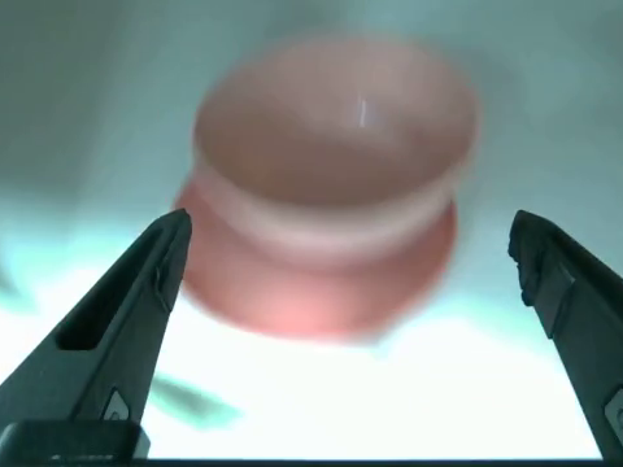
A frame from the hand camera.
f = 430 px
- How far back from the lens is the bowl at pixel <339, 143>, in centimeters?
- 25.5 cm
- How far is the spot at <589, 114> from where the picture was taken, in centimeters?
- 25.0 cm
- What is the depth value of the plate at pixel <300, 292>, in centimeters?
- 21.0 cm
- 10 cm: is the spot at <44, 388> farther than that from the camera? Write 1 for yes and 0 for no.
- 0
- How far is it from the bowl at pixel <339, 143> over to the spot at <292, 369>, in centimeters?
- 13.3 cm
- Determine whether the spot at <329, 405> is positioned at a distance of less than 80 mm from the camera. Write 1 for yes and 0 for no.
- 0
